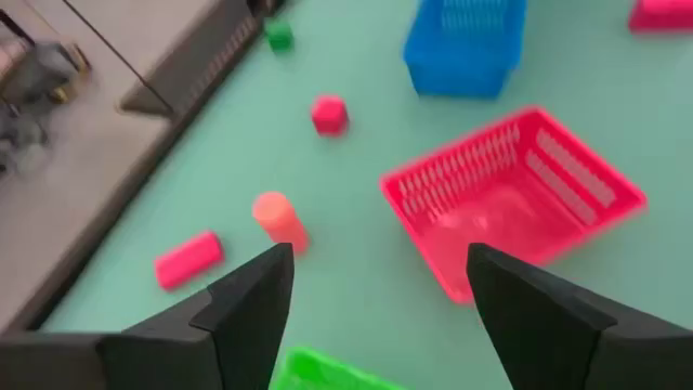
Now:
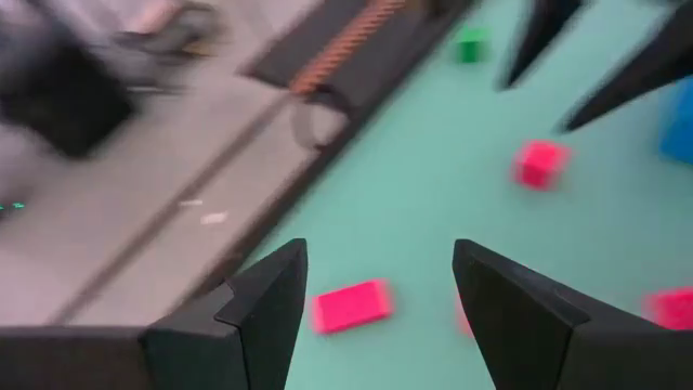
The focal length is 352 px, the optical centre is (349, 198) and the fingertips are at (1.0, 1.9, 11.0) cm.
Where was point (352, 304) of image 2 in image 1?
[189, 259]
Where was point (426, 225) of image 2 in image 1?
[248, 184]
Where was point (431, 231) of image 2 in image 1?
[251, 186]
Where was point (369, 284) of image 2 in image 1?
[203, 239]
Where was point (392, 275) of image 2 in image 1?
[221, 226]
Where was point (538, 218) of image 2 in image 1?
[335, 158]
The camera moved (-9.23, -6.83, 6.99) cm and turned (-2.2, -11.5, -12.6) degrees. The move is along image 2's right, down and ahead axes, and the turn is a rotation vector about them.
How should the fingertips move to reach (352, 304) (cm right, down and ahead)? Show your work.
Same point in image 1: (189, 259)
Lens distortion: small
Without the rotation = (189, 259) rotated by (2.2, 11.5, 12.6) degrees = (261, 215)
Shift in x = 261 - 352 = -91 px
Pixels from centre = 261 - 349 = -88 px
Depth = (focal length * move right - pixels from centre * move ahead) / shift = (352 * (-9.23) - (-88) * 6.99) / (-91) = (-3248.96 - (-615.12)) / (-91) = -2633.84 / (-91) = 28.9 cm
Right of the camera = (x - centre x) * depth / focal length = (352 - 349) * 28.9 / 352 = 0.2 cm
Down from the camera = (y - centre y) * depth / focal length = (304 - 198) * 28.9 / 352 = 8.7 cm
From the fingertips = (right, down, depth) - fingertips = (0.2, 8.7, 28.9) - (1.0, 1.9, 11.0) = (-0.8, 6.8, 17.9) cm
Between the fingers? no
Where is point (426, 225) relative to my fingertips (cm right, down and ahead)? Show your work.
Same point in image 1: (248, 184)
Lens distortion: small
Without the rotation = (248, 184) rotated by (2.2, 11.5, 12.6) degrees = (327, 158)
Shift in x = 327 - 426 = -99 px
Pixels from centre = 327 - 349 = -22 px
Depth = (focal length * move right - pixels from centre * move ahead) / shift = (352 * (-9.23) - (-22) * 6.99) / (-99) = (-3248.96 - (-153.78)) / (-99) = -3095.18 / (-99) = 31.3 cm
Right of the camera = (x - centre x) * depth / focal length = (426 - 349) * 31.3 / 352 = 6.8 cm
Down from the camera = (y - centre y) * depth / focal length = (225 - 198) * 31.3 / 352 = 2.4 cm
From the fingertips = (right, down, depth) - fingertips = (6.8, 2.4, 31.3) - (1.0, 1.9, 11.0) = (5.8, 0.5, 20.3) cm
Between the fingers? no
